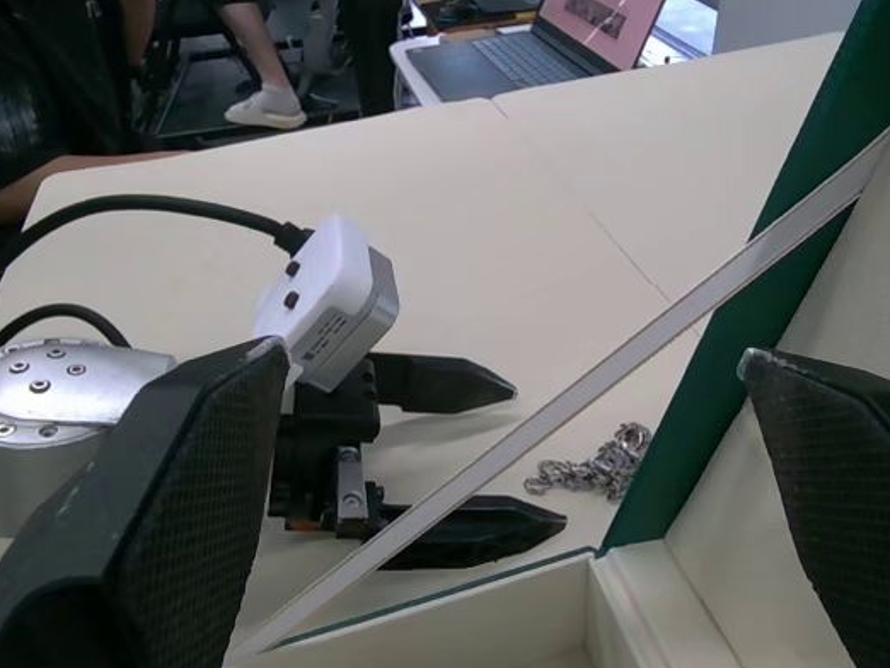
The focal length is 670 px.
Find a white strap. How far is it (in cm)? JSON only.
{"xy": [839, 191], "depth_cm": 14.1}
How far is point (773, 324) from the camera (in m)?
0.168
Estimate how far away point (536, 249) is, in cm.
42.8
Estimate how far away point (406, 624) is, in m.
0.202
